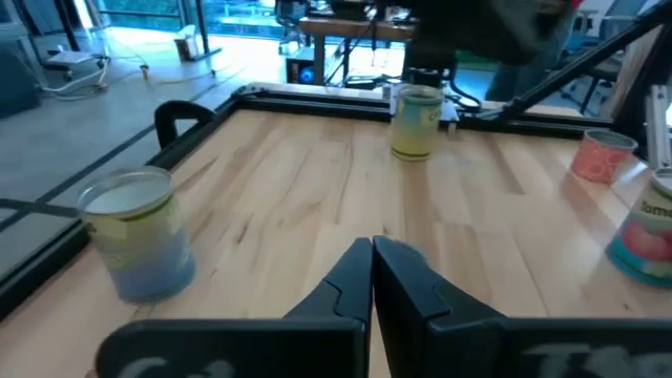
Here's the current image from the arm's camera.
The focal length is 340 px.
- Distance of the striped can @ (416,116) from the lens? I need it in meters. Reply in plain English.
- The striped can @ (416,116) appears at a camera distance of 0.490 meters.
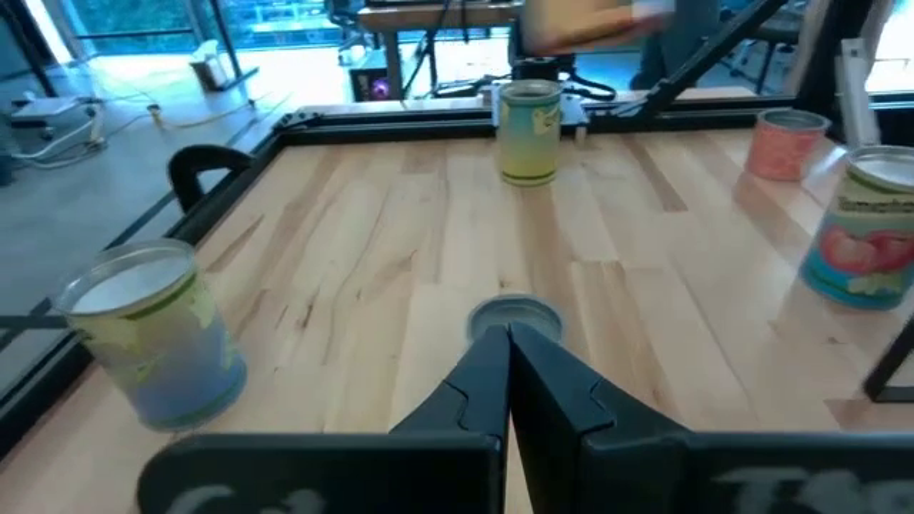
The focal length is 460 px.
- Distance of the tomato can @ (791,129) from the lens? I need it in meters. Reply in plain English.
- The tomato can @ (791,129) appears at a camera distance of 0.468 meters.
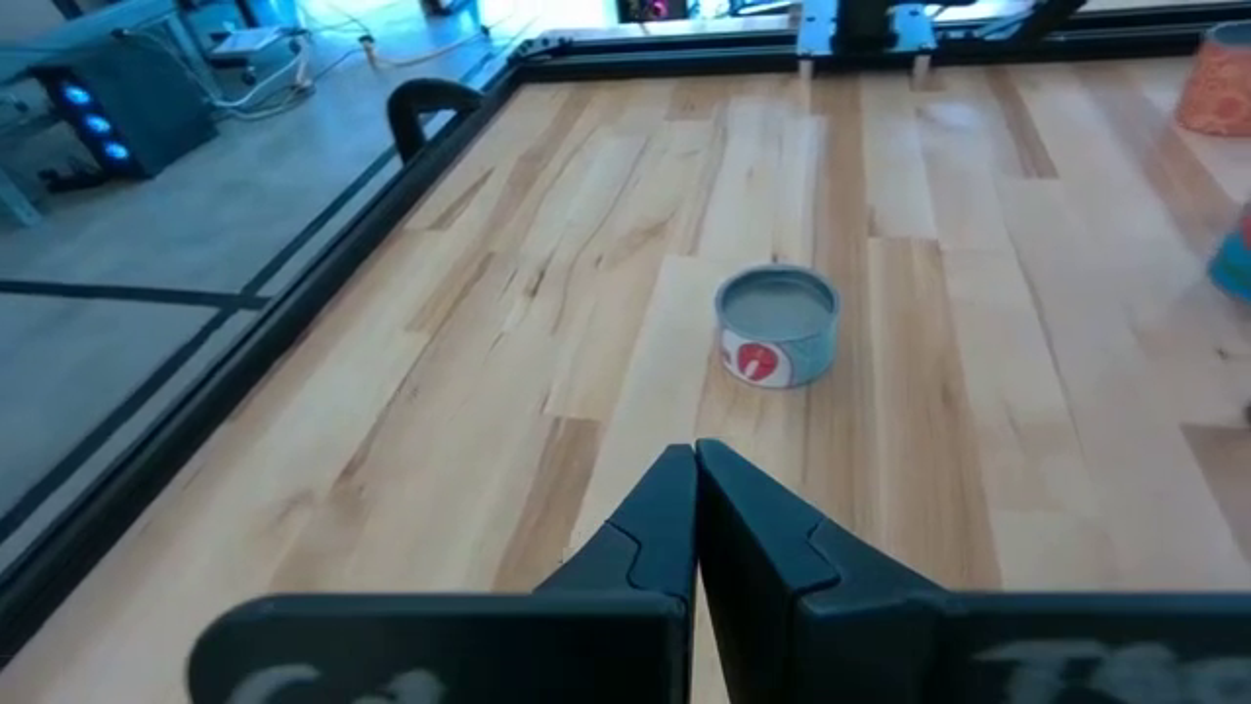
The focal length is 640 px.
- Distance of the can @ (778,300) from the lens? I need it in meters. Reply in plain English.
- The can @ (778,300) appears at a camera distance of 0.344 meters.
